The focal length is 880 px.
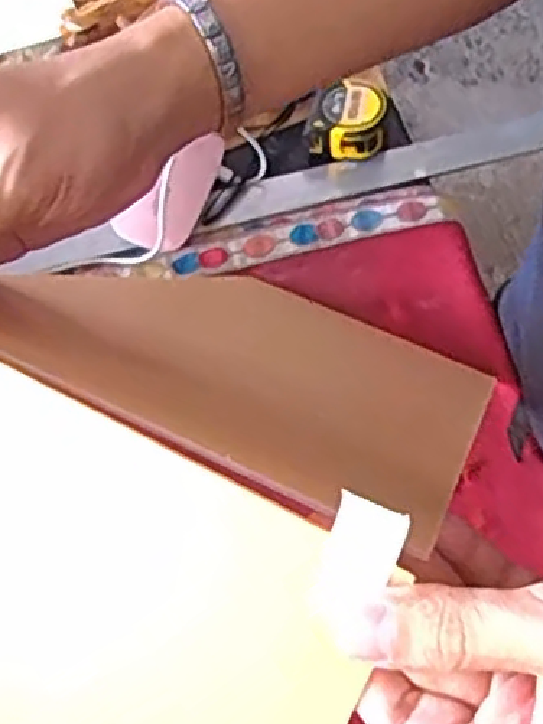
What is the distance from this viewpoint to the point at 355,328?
657 millimetres

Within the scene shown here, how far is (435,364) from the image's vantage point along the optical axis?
0.64m

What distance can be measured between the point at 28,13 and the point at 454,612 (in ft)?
2.44

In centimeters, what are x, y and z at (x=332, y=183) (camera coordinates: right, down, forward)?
(5.1, -14.9, 73.3)

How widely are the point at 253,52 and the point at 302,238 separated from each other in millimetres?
373

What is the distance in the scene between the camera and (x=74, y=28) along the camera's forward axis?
78.1 centimetres

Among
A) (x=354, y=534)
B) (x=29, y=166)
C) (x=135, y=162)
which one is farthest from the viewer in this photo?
(x=135, y=162)

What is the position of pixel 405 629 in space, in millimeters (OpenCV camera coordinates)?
(34, 67, 222)

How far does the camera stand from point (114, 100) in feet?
0.97

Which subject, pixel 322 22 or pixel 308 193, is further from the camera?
pixel 308 193

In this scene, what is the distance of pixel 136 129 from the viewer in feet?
0.99

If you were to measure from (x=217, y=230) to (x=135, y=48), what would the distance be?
0.40m

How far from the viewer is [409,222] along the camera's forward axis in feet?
2.31

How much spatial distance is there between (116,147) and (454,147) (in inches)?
19.81

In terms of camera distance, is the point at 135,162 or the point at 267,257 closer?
the point at 135,162

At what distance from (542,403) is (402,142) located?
33.0cm

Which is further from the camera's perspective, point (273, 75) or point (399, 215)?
point (399, 215)

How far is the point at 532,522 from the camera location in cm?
58.3

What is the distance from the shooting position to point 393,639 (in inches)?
8.81

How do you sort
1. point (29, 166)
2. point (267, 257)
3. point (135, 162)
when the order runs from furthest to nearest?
point (267, 257)
point (135, 162)
point (29, 166)

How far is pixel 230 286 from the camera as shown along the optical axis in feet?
2.11

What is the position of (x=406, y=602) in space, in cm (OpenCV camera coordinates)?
(3.4, 6.1, 22.3)

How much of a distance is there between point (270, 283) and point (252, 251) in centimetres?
3.4
